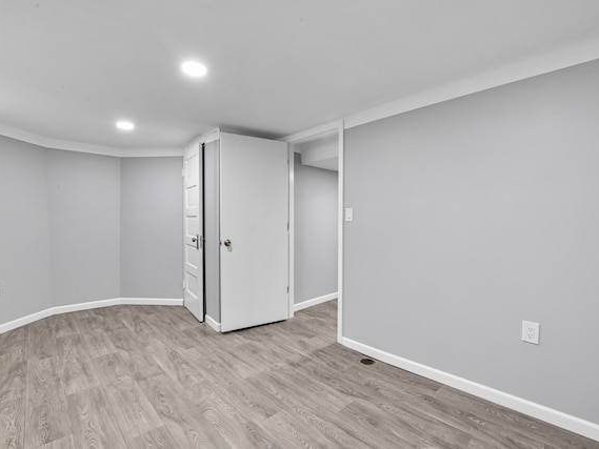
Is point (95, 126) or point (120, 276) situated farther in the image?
point (120, 276)

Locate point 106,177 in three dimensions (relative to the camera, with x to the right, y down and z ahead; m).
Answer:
(-2.59, -0.64, 4.17)

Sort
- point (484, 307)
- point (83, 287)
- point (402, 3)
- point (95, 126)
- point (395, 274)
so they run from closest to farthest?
point (402, 3)
point (484, 307)
point (395, 274)
point (95, 126)
point (83, 287)

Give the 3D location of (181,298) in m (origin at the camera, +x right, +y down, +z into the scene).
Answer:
(-1.64, 1.03, 4.30)

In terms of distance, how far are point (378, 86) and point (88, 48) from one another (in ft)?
5.96

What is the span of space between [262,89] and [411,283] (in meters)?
1.88

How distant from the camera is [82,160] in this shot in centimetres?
399

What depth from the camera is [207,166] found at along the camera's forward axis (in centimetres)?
348

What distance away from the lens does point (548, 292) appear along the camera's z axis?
1837 mm

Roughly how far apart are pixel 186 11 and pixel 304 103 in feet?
4.25

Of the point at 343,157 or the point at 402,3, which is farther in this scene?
the point at 343,157

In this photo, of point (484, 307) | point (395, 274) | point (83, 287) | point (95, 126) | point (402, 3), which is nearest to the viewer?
point (402, 3)

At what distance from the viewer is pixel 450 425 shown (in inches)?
71.7

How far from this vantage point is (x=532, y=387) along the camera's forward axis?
6.21 feet

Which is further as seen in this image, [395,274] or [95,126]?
[95,126]

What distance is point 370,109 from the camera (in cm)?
269

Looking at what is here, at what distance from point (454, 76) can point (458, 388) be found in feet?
7.10

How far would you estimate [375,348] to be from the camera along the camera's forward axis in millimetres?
2700

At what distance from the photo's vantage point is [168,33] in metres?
1.57

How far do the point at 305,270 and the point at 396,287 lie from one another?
172 centimetres

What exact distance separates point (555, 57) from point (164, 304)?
15.3ft

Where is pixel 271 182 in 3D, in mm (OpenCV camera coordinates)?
(-318, -471, 3464)

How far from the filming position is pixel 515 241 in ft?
6.40
